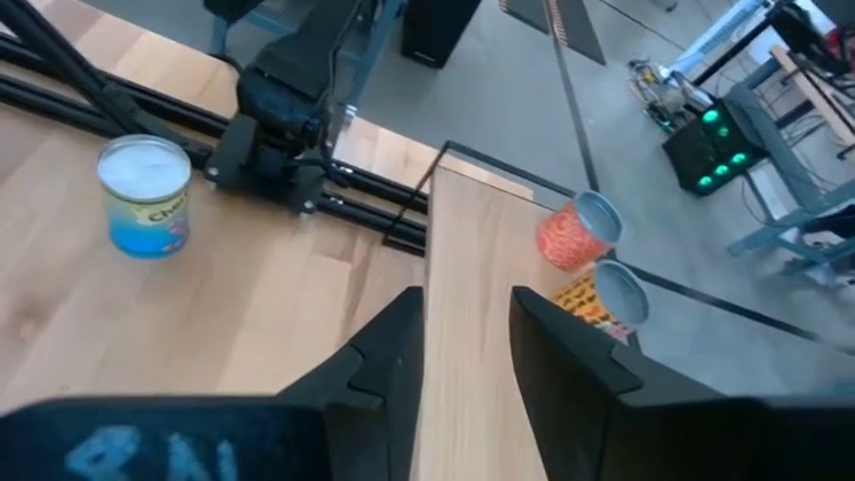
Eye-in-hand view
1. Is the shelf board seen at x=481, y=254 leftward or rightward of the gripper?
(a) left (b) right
b
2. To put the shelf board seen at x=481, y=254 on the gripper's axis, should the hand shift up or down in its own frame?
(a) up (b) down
b
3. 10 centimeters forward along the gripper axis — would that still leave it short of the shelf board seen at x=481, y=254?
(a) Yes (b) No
a
